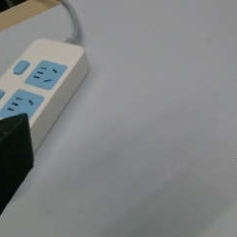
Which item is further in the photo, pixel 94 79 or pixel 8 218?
pixel 94 79

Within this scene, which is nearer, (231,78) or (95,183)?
(95,183)

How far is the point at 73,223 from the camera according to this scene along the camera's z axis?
0.547ft

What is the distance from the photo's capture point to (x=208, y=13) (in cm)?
28.5

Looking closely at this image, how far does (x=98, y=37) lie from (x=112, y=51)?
0.035 meters

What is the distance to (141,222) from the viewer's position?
0.161 m

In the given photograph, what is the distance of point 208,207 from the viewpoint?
6.36 inches

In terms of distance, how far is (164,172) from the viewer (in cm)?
18.0

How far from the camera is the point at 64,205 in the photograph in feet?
0.573

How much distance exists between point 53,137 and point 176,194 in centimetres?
12.3

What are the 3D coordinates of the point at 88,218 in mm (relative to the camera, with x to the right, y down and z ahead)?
(-24, 79, 168)

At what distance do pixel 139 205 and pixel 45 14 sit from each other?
30.8cm

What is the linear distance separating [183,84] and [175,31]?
8.7 cm

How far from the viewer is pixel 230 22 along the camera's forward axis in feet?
0.887

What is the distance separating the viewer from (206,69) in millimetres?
233

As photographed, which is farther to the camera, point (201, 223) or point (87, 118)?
point (87, 118)

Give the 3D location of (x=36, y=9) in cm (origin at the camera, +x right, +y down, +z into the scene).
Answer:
(-14.4, -19.0, 37.2)
